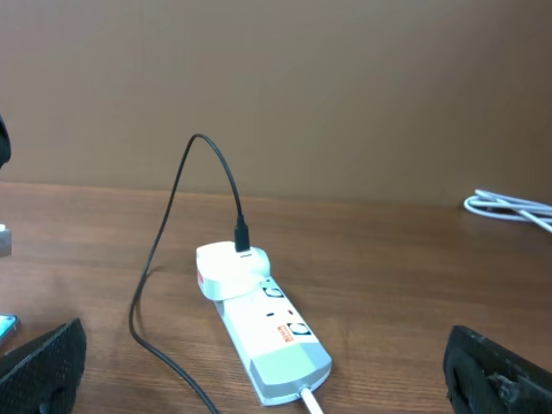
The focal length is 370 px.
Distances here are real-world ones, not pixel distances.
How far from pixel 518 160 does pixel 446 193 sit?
0.401 ft

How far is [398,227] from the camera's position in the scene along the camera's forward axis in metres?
0.57

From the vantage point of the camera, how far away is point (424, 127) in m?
0.60

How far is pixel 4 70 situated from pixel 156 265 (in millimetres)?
424

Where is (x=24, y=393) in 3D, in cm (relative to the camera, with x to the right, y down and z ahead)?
(-4.9, 3.6, 7.0)

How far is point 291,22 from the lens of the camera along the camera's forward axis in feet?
1.77

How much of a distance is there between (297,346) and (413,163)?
0.43m

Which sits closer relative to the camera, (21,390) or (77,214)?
(21,390)

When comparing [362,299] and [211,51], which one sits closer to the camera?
[362,299]

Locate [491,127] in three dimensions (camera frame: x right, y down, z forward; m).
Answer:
(0.345, -0.128, 0.603)

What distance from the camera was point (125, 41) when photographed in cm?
55.2

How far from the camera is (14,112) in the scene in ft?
1.96

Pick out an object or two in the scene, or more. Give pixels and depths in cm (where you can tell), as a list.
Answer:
- charger cable (160, 232)
- socket (263, 334): 31.7 cm

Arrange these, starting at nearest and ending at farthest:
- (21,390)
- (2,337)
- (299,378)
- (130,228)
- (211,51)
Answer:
(21,390)
(299,378)
(2,337)
(130,228)
(211,51)

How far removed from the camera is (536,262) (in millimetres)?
502

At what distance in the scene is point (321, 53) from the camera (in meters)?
0.56

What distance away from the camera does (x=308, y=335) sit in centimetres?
32.6

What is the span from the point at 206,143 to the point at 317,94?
19.7 centimetres
